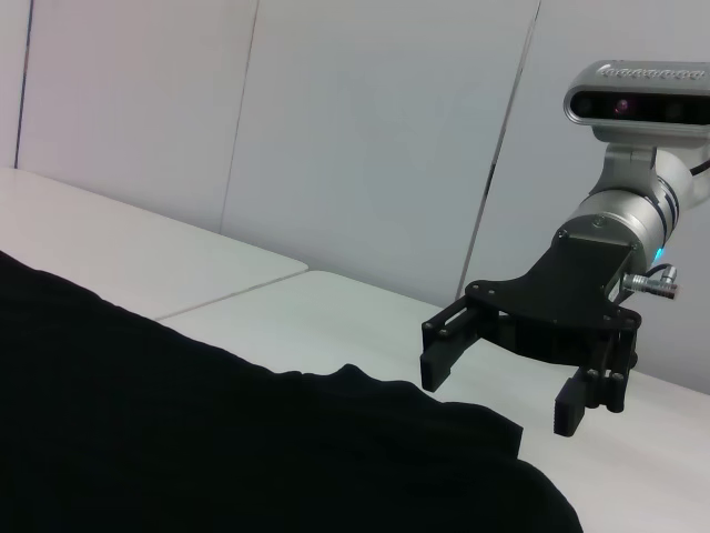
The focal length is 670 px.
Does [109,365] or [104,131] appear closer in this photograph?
[109,365]

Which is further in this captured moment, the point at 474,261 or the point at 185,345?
the point at 474,261

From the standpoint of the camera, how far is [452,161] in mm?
886

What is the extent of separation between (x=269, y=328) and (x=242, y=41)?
1.588 ft

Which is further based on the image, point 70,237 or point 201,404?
point 70,237

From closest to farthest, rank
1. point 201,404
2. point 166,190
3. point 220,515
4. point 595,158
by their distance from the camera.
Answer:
point 220,515 < point 201,404 < point 595,158 < point 166,190

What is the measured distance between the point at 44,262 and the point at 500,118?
561 mm

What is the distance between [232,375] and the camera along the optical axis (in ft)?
1.809

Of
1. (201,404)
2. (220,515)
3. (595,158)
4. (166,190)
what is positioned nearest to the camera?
(220,515)

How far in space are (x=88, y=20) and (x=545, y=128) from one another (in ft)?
2.304

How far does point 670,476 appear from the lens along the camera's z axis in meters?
0.551

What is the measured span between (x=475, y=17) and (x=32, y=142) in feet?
2.386

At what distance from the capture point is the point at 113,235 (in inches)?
34.77

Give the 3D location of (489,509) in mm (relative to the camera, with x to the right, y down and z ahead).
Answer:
(87, 147, 418)

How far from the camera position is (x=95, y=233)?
2.874ft

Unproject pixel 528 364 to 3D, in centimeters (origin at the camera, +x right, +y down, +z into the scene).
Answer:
(19.9, 10.4, 74.8)

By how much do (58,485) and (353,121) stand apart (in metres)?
0.662

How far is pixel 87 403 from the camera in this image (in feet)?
1.531

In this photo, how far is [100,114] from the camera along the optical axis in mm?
1066

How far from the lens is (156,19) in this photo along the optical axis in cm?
100.7

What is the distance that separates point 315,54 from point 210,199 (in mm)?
270

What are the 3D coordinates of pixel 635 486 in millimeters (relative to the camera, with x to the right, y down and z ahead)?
(220, 166, 522)

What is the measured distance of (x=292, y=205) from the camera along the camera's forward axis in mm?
986
